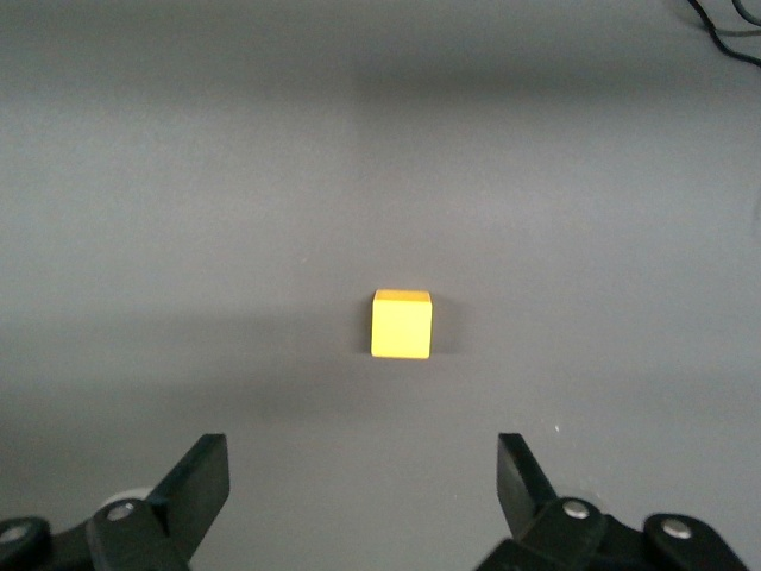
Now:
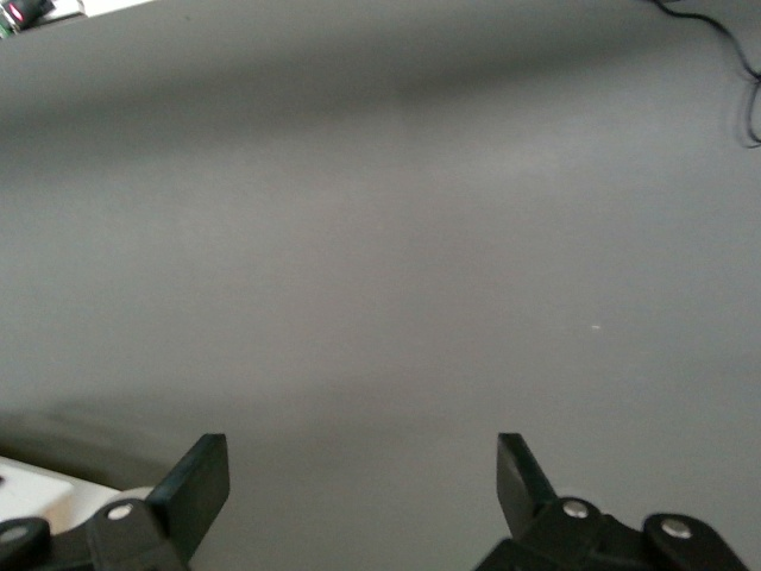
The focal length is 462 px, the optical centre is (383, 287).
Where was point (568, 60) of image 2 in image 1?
[586, 85]
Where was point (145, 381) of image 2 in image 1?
out of view
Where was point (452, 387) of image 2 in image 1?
[368, 470]
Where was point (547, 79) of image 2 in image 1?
[554, 105]
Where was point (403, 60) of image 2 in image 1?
[370, 38]
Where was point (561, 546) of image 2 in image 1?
on the gripper
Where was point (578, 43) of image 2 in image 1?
[602, 66]
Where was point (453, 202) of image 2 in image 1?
[406, 243]
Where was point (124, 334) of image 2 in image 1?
out of view
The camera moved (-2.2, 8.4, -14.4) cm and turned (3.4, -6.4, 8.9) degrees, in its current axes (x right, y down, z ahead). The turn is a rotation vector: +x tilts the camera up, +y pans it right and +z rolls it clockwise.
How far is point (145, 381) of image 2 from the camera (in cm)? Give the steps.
In image 1: out of view, so can't triangulate
Depth by eye ≈ 65.9 cm
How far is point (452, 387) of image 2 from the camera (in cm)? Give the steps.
In image 1: (368, 470)
Lens distortion: small
Corrected for the turn = (368, 470) rotated by (-3.4, 6.4, -8.9) degrees = (451, 500)
Shift in y = 500 - 387 = 113 px
Pixels from centre = 500 - 287 = 213 px
Depth = (focal length * move down - pixels from centre * move ahead) / shift = (462 * 8.4 - 213 * (-14.4)) / 113 = (3880.8 - (-3067.2)) / 113 = 6948 / 113 = 61.5 cm
